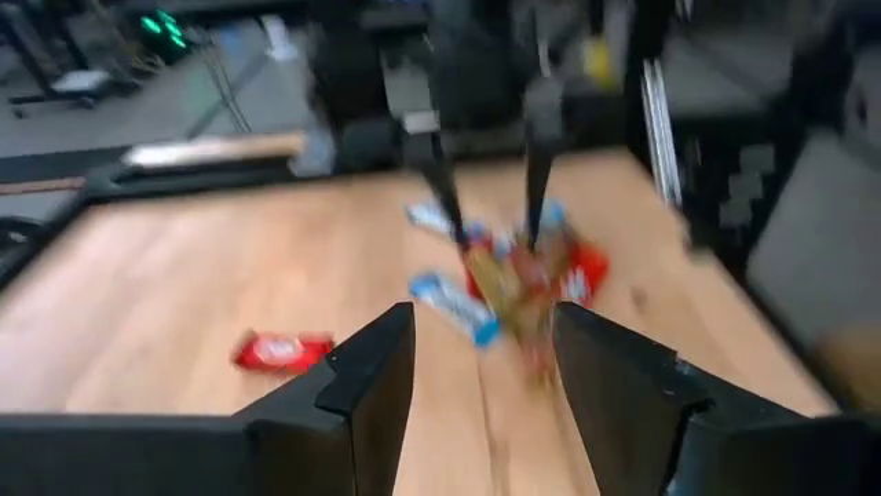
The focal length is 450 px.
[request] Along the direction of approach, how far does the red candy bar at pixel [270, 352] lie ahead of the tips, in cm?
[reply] 21.4 cm
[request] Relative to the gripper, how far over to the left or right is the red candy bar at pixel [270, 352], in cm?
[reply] Left: 15.1 cm
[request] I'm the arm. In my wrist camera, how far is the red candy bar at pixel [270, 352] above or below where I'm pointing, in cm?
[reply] Down: 14.4 cm
